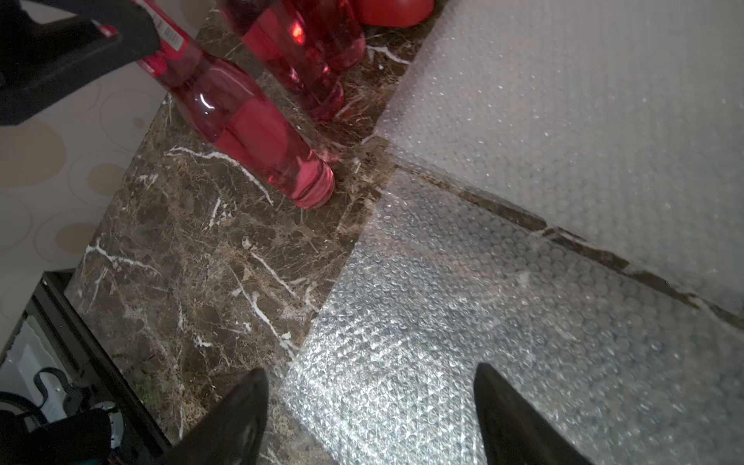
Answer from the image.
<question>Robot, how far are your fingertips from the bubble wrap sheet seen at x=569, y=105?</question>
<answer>about 271 mm</answer>
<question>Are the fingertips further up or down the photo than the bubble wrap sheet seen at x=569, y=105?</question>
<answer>down</answer>
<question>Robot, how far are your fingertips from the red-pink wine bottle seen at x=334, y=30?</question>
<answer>about 311 mm</answer>
